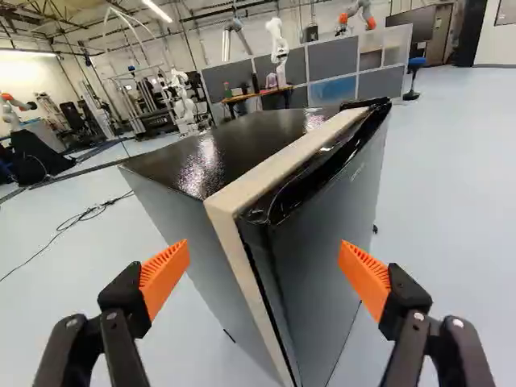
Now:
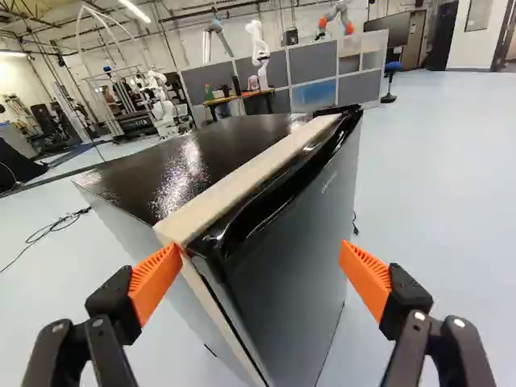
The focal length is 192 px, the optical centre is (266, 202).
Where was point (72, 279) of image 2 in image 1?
[100, 265]
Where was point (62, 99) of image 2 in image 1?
[89, 97]
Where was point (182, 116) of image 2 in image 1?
[202, 114]
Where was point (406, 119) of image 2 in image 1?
[430, 117]
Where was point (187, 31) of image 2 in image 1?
[206, 31]
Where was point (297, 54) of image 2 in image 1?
[317, 51]
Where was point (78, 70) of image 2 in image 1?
[104, 70]
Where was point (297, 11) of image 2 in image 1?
[316, 7]
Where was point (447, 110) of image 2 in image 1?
[475, 107]
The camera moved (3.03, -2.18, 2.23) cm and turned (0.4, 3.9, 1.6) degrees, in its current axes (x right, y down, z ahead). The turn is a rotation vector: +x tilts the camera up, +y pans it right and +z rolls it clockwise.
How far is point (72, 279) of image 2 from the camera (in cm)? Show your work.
In image 1: (100, 265)
Lens distortion: too large to triangulate
Depth ≈ 124.7 cm
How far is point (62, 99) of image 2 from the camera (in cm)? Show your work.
In image 1: (89, 97)
Lens distortion: too large to triangulate
Depth ≈ 481.3 cm
